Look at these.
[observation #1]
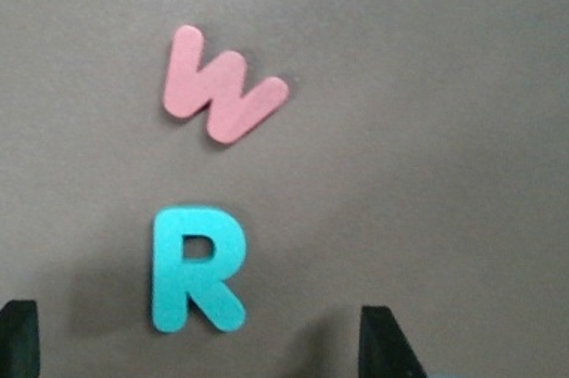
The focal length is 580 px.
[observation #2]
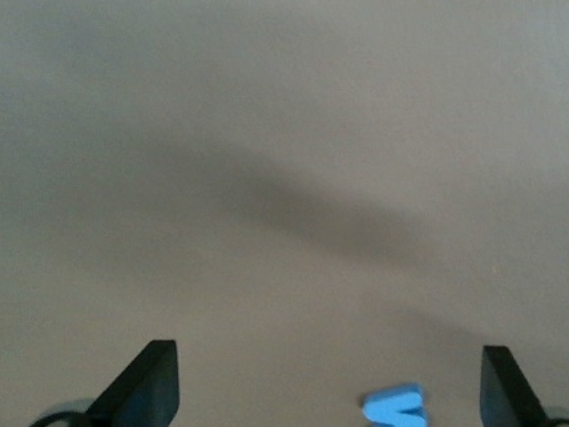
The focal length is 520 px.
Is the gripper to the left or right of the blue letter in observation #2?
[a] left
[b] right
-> a
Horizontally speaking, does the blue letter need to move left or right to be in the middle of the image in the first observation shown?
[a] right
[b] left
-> a
